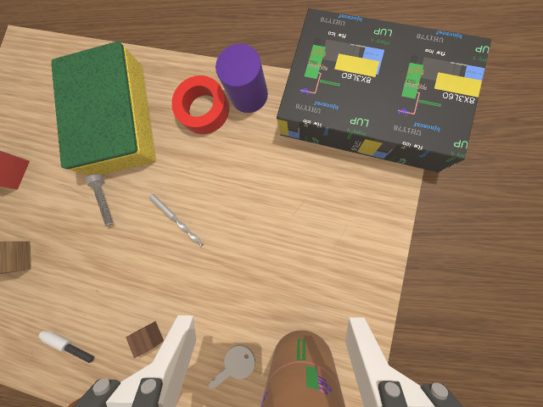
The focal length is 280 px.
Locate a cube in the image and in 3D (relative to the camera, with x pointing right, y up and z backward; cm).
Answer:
(144, 339), at (-11.3, -12.1, -24.9)

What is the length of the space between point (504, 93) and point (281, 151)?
0.216m

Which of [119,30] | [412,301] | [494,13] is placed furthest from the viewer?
[119,30]

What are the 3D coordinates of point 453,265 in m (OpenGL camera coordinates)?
(0.162, -0.056, -0.250)

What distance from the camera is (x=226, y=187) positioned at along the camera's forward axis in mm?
279

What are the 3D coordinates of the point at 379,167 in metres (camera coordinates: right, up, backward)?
(0.103, 0.034, -0.265)

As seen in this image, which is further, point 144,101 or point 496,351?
point 144,101

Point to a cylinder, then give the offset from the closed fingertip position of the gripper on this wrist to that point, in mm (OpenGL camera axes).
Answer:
(243,77), offset (-24, 162, -113)

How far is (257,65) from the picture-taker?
0.775 ft

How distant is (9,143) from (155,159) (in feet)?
0.578

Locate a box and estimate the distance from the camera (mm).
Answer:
(383, 89), 229 mm

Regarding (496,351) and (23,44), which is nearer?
(496,351)

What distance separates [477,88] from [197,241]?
27.1 cm

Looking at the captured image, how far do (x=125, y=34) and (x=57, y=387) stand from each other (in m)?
0.376

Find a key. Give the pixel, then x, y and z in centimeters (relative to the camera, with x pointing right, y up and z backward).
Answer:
(236, 365), at (-3.2, -14.7, -25.4)

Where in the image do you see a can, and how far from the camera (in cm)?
(302, 374), 16.9 cm

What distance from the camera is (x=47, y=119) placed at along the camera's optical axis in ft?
1.022

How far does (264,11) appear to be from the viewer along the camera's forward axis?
0.988ft

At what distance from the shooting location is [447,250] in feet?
0.826

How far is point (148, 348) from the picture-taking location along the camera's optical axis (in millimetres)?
248

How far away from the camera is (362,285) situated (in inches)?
9.99

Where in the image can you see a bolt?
[100,197]

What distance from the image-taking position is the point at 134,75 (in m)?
0.282
